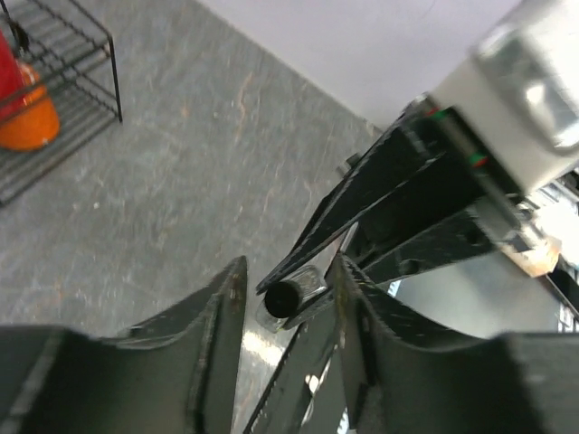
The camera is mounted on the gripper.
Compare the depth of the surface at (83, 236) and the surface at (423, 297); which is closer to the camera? surface at (83, 236)
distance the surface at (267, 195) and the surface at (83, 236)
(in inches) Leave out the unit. 11.4
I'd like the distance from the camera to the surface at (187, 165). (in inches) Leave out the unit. 23.5
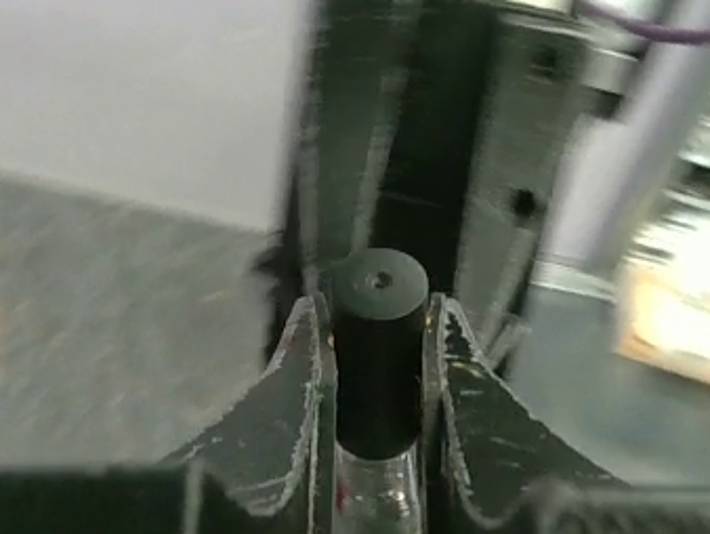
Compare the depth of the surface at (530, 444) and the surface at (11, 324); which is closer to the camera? surface at (530, 444)
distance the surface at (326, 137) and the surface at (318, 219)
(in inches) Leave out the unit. 0.7
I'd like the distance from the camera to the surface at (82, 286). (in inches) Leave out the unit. 29.6
